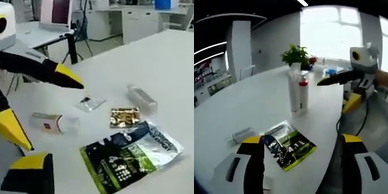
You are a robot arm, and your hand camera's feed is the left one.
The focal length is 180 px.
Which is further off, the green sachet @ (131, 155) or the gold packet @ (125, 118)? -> gold packet
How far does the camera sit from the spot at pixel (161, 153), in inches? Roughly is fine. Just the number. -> 11
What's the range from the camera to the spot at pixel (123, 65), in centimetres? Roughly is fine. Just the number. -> 63
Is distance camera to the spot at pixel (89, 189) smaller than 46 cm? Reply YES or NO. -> YES
